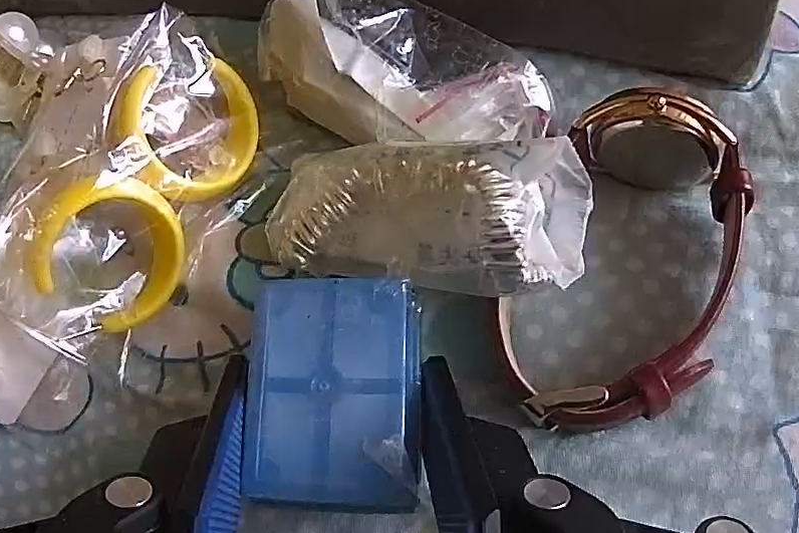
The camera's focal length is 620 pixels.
Suppose the red-strap watch gets flicked horizontally so it crosses the whole picture before leaving. Does it go left or right?
left
Suppose a sheet of paper hides the photo's left half. Would most of the red-strap watch be hidden?
no
